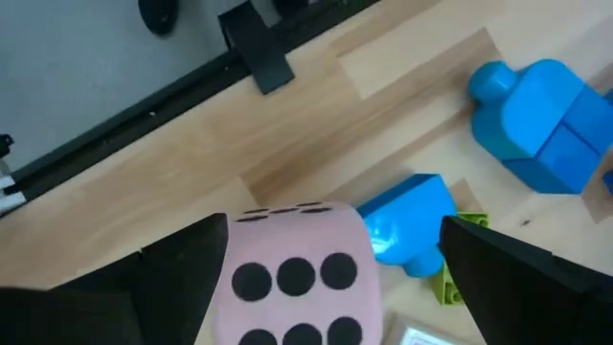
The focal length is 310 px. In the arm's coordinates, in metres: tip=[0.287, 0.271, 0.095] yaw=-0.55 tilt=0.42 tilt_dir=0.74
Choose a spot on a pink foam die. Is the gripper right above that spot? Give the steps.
Pink foam die: pixel (302, 273)
Going straight down, the gripper lands at: (319, 216)
Error right in the picture ≈ -0.010 m
Error up in the picture ≈ -0.025 m
Picture right, in the arm's axes = (cos(yaw), sin(yaw)) = (cos(-0.55), sin(-0.55)) = (0.853, -0.523)
Picture up, in the arm's axes = (-sin(yaw), cos(yaw)) = (0.523, 0.853)
Move = error right * picture right + error up * picture up = -0.010 * (0.853, -0.523) + (-0.025) * (0.523, 0.853) = (-0.022, -0.016) m
Goal = tip + move = (0.287, 0.271) + (-0.022, -0.016) = (0.265, 0.255) m
Distance to move = sqrt((-0.022)^2 + (-0.016)^2) = 0.027 m
Lined up (within 0.02 m)? 0.027 >= 0.02, so no
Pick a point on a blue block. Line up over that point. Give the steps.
Blue block: pixel (407, 225)
Going straight down, the gripper lands at: (319, 216)
Error right in the picture ≈ 0.061 m
Error up in the picture ≈ -0.010 m
Picture right, in the arm's axes = (cos(yaw), sin(yaw)) = (cos(-0.55), sin(-0.55)) = (0.853, -0.523)
Picture up, in the arm's axes = (-sin(yaw), cos(yaw)) = (0.523, 0.853)
Move = error right * picture right + error up * picture up = 0.061 * (0.853, -0.523) + (-0.010) * (0.523, 0.853) = (0.047, -0.040) m
Goal = tip + move = (0.287, 0.271) + (0.047, -0.040) = (0.334, 0.231) m
Distance to move = sqrt(0.047^2 + (-0.040)^2) = 0.062 m
Already lined up (within 0.02 m)? 0.062 >= 0.02, so no
